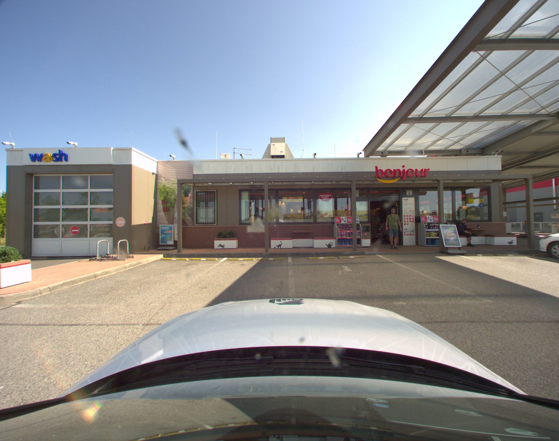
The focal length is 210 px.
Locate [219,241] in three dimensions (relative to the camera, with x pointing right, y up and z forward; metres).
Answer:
(-3.00, -1.01, 9.82)

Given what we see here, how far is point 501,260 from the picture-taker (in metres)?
6.98

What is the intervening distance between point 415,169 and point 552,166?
18.5m

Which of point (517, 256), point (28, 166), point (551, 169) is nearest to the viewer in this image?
point (517, 256)

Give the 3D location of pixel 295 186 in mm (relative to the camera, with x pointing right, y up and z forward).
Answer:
(629, 1612, 10430)

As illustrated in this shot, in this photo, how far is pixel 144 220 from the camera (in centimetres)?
940

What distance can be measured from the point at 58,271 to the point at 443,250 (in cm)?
1278

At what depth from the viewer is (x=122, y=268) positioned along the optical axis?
626 centimetres

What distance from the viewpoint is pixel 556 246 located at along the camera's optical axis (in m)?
7.28

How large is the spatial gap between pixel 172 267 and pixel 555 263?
1196cm

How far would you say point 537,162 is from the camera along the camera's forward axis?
53.5ft

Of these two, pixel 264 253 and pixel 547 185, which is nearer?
pixel 264 253

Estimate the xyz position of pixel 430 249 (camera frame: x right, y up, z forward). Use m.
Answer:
(6.21, -1.28, 8.85)

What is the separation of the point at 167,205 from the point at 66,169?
3.93 m

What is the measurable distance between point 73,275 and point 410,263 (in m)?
9.27

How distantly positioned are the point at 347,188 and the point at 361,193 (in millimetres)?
3368

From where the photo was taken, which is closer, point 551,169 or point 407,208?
point 407,208

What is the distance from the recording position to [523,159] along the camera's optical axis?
14.9 metres

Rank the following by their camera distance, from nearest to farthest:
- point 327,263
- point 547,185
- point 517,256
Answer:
point 327,263 < point 517,256 < point 547,185

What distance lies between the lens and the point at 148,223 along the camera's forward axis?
9.81 m

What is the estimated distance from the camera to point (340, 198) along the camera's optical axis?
52.1 feet

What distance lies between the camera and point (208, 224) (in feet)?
34.1

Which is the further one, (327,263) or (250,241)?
(250,241)
